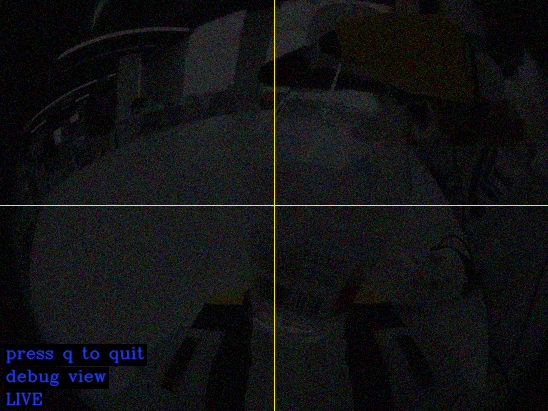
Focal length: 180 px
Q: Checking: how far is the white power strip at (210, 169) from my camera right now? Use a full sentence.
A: Seen from the camera, the white power strip at (210, 169) lies at a depth of 352 millimetres.
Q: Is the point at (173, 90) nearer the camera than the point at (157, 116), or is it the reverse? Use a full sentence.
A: Measured from the camera, the closer of the point at (173, 90) and the point at (157, 116) is the point at (157, 116).
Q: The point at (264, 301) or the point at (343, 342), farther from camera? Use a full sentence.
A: Checking the point at (264, 301) against the point at (343, 342), the farther from the camera turns out to be the point at (343, 342).
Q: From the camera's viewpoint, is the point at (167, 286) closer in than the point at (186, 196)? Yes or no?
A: yes
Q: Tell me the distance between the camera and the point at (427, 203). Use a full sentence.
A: In camera coordinates, the point at (427, 203) has a depth of 374 millimetres.
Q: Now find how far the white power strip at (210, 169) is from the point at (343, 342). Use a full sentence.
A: The point at (343, 342) and the white power strip at (210, 169) are 375 millimetres apart.
